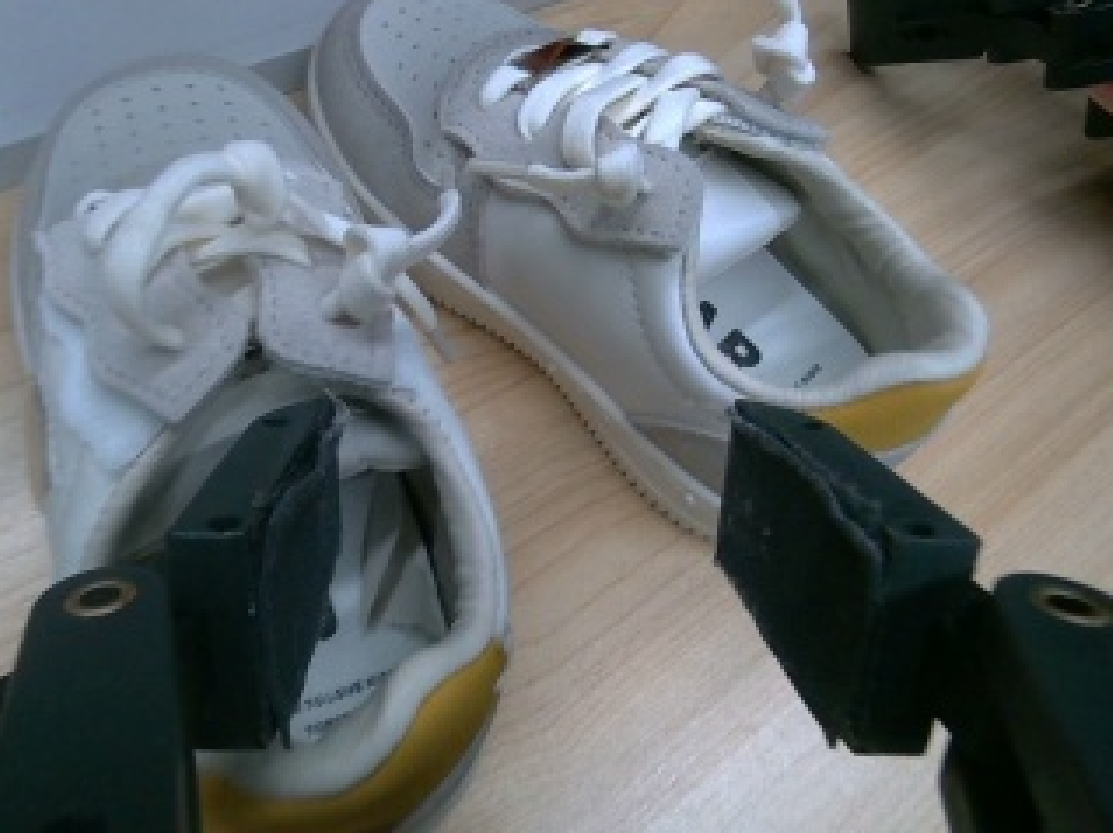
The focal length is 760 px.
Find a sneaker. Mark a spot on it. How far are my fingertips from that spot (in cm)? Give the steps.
Where the fingertips would meet: at (523, 464), depth: about 11.4 cm
Sneaker: at (673, 253), depth: about 13.0 cm
Ahead = object depth - fingertip depth = 13.0 - 11.4 = 1.6 cm
Right of the fingertips: about 2.7 cm
Down from the fingertips: about -3.5 cm
Distance = sqrt(ahead^2 + right^2 + down^2) = sqrt(1.6^2 + 2.7^2 + (-3.5)^2) = 4.7 cm
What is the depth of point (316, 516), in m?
0.084
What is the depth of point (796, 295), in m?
0.173
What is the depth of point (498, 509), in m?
0.169
